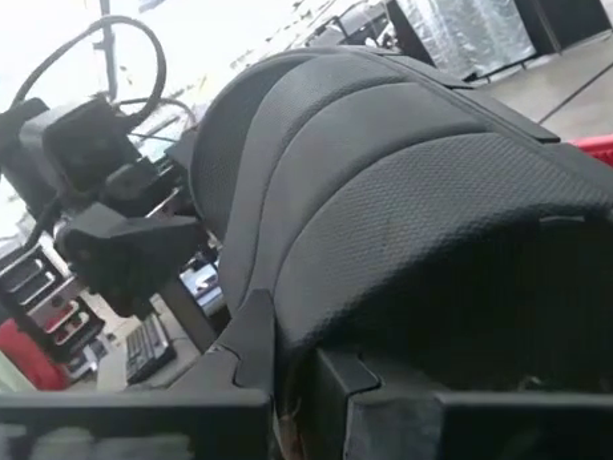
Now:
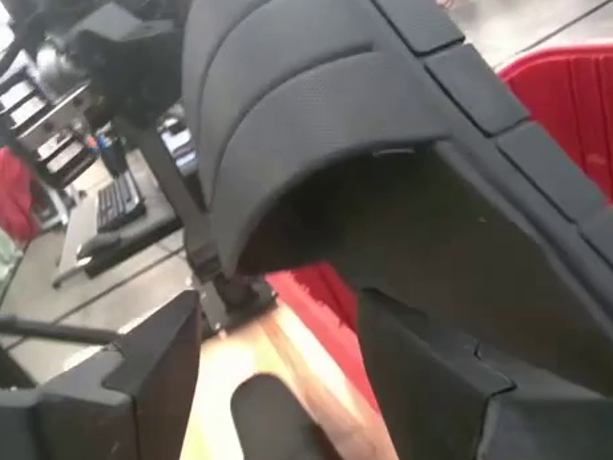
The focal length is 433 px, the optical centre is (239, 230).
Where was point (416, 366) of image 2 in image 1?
on the gripper
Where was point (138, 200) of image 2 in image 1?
[167, 342]
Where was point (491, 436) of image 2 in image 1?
on the gripper
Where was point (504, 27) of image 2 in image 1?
hidden
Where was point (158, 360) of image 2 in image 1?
on the gripper
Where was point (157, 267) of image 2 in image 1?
hidden
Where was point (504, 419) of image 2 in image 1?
on the gripper
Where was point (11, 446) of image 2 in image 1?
on the gripper
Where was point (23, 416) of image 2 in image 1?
on the gripper
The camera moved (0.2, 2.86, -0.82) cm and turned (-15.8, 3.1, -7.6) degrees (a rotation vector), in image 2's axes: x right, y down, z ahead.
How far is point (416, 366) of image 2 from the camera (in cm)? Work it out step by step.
Same point in image 1: it moves with the camera, so can't triangulate
Depth by eye ≈ 7.7 cm
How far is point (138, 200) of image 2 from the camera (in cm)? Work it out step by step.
Same point in image 1: (167, 342)
Lens distortion: small
Without the rotation = (167, 342) rotated by (15.8, -3.1, 7.6) degrees = (139, 209)
Parallax in y = 209 − 200 = 9 px, too small to triangulate
Depth by eye ≈ 124.6 cm
